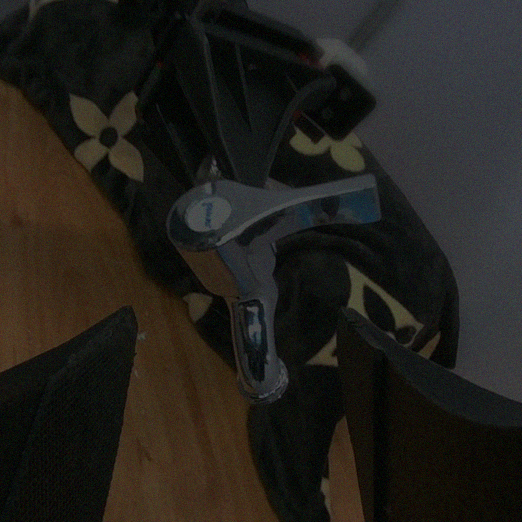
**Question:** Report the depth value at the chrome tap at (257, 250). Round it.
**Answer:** ~6 inches

